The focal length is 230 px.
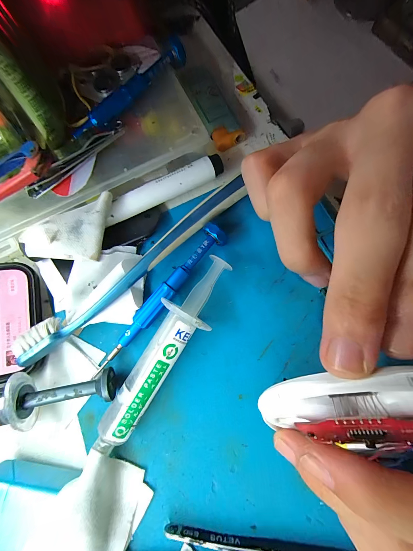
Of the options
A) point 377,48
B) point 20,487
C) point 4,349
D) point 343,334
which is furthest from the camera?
point 377,48

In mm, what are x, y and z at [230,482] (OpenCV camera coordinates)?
(12, 109, 122)

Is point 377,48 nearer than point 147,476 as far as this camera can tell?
No

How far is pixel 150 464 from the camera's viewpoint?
12.9 cm

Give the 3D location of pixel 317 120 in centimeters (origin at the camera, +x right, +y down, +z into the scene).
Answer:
(101.9, -142.9, 213.3)

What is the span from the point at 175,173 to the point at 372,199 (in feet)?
0.378

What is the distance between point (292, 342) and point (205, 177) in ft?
0.393

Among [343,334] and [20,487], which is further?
[20,487]

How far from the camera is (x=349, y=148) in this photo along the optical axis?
0.325 ft

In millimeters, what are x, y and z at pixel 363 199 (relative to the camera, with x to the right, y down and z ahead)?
(51, -25, 75)

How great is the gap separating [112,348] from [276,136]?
189 millimetres

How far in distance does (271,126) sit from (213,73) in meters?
0.070

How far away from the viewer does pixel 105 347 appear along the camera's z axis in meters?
0.147

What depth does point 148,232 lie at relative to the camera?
16.1cm

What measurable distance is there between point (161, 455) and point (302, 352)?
0.098 m

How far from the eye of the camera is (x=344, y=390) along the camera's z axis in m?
0.077

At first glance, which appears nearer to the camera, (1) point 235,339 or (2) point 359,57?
(1) point 235,339

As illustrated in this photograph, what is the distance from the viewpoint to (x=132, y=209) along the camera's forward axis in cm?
15.5

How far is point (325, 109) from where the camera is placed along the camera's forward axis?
2030mm

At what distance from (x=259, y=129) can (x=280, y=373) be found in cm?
17.0

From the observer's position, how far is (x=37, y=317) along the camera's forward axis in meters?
0.151

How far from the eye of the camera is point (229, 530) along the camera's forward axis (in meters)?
0.117

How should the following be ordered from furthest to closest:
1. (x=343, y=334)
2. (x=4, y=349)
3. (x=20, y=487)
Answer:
(x=4, y=349) → (x=20, y=487) → (x=343, y=334)
